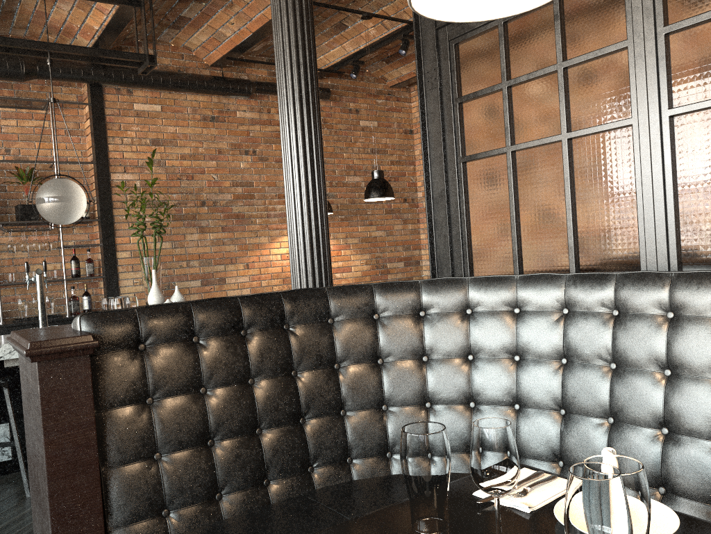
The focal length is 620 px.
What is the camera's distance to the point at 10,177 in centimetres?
607

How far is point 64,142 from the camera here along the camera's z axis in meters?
6.35

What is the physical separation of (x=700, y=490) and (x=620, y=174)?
1.25 metres

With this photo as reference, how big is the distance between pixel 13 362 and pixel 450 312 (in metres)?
3.26

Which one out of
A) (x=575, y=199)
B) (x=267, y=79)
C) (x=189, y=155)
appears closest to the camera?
(x=575, y=199)

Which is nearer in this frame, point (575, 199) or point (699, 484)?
point (699, 484)

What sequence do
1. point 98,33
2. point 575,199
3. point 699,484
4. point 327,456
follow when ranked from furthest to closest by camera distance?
point 98,33
point 575,199
point 327,456
point 699,484

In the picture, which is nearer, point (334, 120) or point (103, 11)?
point (103, 11)

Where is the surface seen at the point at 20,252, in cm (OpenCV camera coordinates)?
(-324, -14, 596)

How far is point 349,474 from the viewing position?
2270mm

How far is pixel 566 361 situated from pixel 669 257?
1.97 feet

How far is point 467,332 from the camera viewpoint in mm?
2338

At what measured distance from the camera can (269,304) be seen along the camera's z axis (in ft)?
7.44

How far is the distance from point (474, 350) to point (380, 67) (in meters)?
6.26

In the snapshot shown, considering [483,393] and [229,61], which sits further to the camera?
[229,61]

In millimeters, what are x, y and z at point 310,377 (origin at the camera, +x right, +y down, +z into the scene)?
(-169, 409, 2286)

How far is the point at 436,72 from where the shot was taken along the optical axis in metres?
3.27

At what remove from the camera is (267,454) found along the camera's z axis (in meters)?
2.14

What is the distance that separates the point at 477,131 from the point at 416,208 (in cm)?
543

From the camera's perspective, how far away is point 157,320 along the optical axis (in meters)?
2.03

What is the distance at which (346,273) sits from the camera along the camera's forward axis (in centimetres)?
781

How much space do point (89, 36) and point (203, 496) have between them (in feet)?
17.1

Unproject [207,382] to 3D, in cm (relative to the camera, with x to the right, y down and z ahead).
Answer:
(-50, 39, 209)
